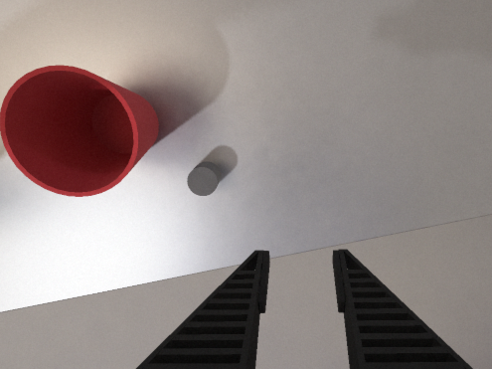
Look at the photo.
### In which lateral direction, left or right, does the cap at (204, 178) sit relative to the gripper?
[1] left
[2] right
1

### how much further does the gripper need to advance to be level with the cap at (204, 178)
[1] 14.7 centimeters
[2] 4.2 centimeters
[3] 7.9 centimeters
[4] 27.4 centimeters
1

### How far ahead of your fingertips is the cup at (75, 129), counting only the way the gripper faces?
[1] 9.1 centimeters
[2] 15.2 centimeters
2

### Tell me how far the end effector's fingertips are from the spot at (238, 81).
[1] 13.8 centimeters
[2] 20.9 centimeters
2

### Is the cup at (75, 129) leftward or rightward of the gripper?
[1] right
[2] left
2

